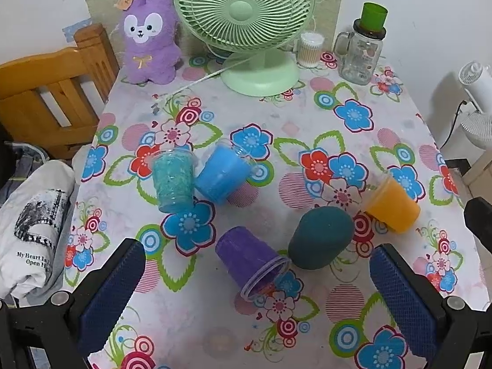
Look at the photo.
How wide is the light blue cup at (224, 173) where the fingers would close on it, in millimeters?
About 60 mm.
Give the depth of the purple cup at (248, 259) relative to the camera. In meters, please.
About 0.302 m from the camera.
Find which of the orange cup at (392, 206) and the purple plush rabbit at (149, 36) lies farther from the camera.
Probably the purple plush rabbit.
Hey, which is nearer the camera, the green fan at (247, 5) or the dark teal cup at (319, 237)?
Pretty sure it's the dark teal cup.
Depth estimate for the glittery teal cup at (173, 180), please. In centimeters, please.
Roughly 36.8 cm.
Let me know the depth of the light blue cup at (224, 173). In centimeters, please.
I'd estimate 37.7 cm.
